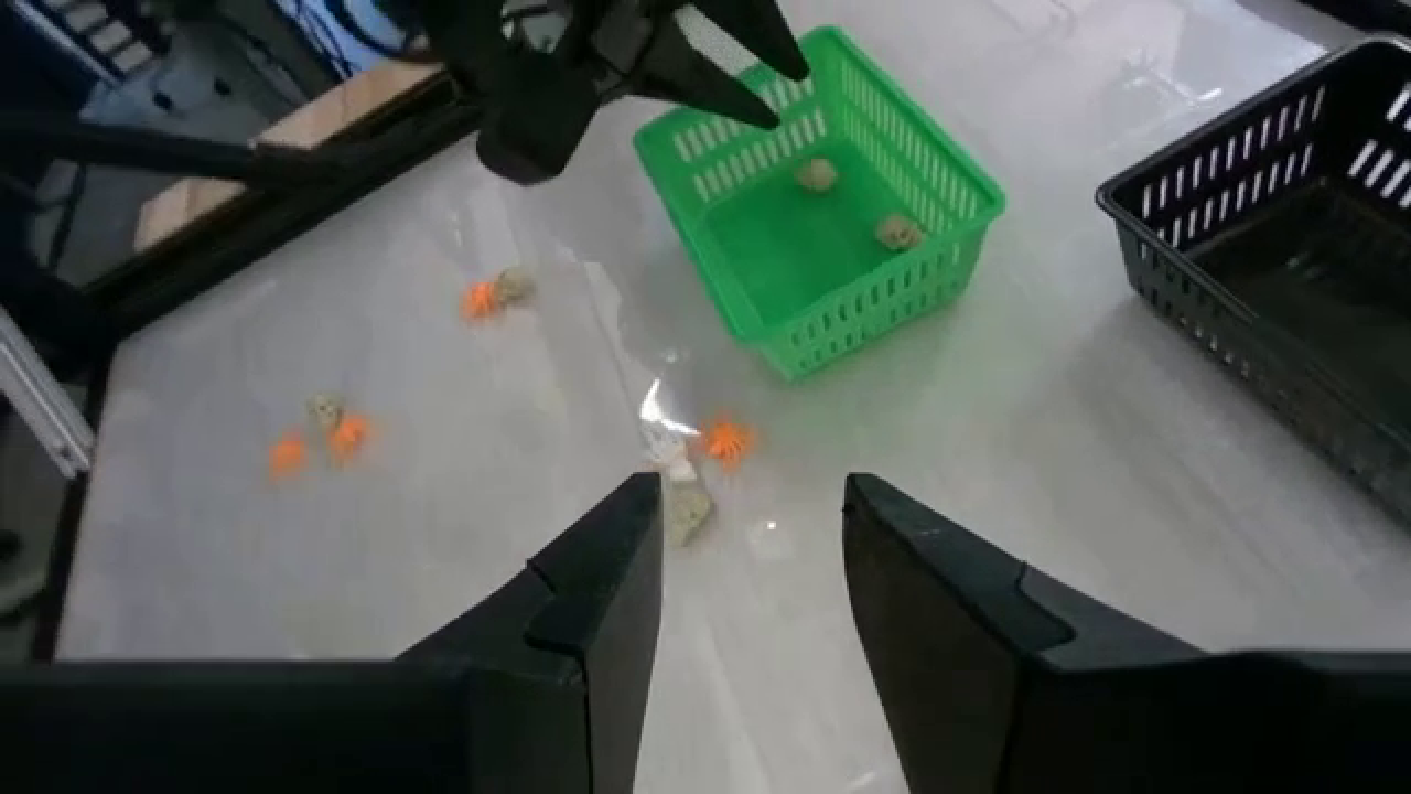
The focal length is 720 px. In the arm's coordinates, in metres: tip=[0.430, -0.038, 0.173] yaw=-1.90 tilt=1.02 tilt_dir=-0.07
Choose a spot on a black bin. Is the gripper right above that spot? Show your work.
Black bin: pixel (1262, 210)
Where the gripper would land: (924, 720)
Gap right in the picture: about 0.161 m
Gap up in the picture: about 0.173 m
Picture right, in the arm's axes = (cos(yaw), sin(yaw)) = (cos(-1.90), sin(-1.90)) = (-0.323, -0.946)
Picture up, in the arm's axes = (-sin(yaw), cos(yaw)) = (0.946, -0.323)
Move = gap right * picture right + gap up * picture up = 0.161 * (-0.323, -0.946) + 0.173 * (0.946, -0.323) = (0.112, -0.208) m
New position = tip + move = (0.430, -0.038) + (0.112, -0.208) = (0.542, -0.246) m
Distance to move = sqrt(0.112^2 + (-0.208)^2) = 0.236 m
Lined up (within 0.02 m)? 0.236 >= 0.02, so no
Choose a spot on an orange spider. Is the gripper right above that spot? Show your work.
Orange spider: pixel (728, 440)
Where the gripper would land: (924, 720)
Gap right in the picture: about -0.063 m
Gap up in the picture: about 0.117 m
Picture right, in the arm's axes = (cos(yaw), sin(yaw)) = (cos(-1.90), sin(-1.90)) = (-0.323, -0.946)
Picture up, in the arm's axes = (-sin(yaw), cos(yaw)) = (0.946, -0.323)
Move = gap right * picture right + gap up * picture up = -0.063 * (-0.323, -0.946) + 0.117 * (0.946, -0.323) = (0.131, 0.022) m
New position = tip + move = (0.430, -0.038) + (0.131, 0.022) = (0.561, -0.016) m
Distance to move = sqrt(0.131^2 + 0.022^2) = 0.133 m
Lined up (within 0.02 m)? 0.133 >= 0.02, so no
